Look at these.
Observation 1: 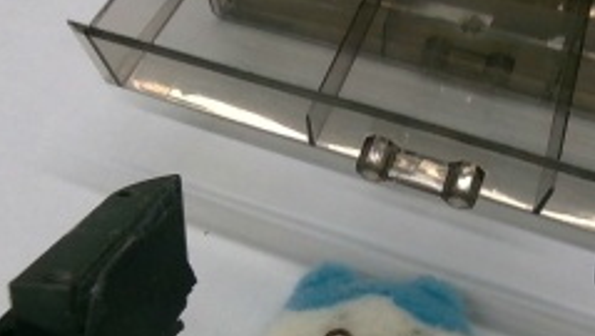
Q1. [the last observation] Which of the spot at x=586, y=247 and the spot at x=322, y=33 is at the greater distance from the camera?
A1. The spot at x=322, y=33 is farther.

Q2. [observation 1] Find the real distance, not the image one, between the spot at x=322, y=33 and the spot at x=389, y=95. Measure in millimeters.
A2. Approximately 41 millimetres.

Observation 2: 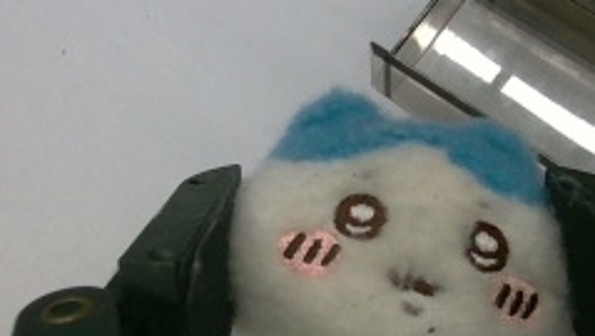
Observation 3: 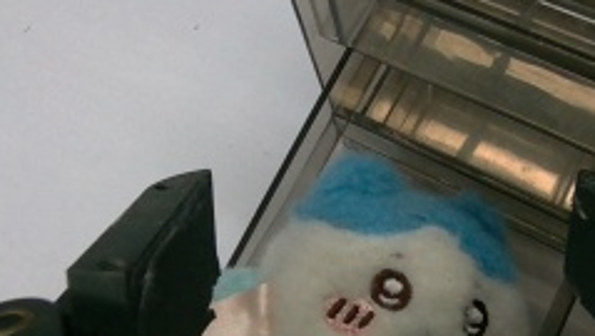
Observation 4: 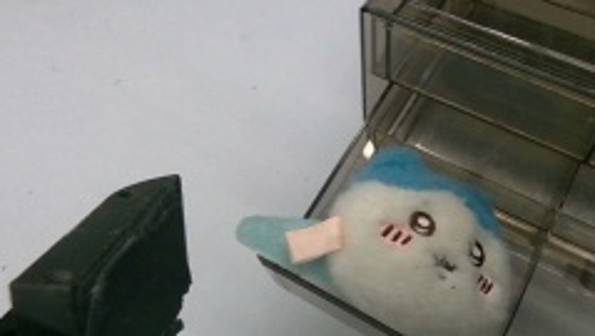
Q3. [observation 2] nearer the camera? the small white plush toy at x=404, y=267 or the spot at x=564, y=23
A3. Should be the small white plush toy at x=404, y=267.

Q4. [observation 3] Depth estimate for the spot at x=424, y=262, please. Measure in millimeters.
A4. Around 107 millimetres.

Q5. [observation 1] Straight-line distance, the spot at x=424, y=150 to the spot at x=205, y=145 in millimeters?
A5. Looks like 100 millimetres.

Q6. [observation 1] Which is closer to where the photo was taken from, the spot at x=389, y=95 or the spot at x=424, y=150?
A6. the spot at x=424, y=150

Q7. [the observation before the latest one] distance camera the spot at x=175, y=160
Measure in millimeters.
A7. Looks like 207 millimetres.

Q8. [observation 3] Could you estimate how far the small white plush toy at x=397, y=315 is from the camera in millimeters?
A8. 104 millimetres.

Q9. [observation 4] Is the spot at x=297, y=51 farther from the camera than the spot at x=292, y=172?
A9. yes

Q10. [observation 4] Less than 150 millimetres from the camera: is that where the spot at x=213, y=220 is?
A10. no

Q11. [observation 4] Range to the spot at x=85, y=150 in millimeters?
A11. Around 283 millimetres.

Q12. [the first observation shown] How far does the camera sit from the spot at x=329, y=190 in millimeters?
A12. Roughly 201 millimetres.

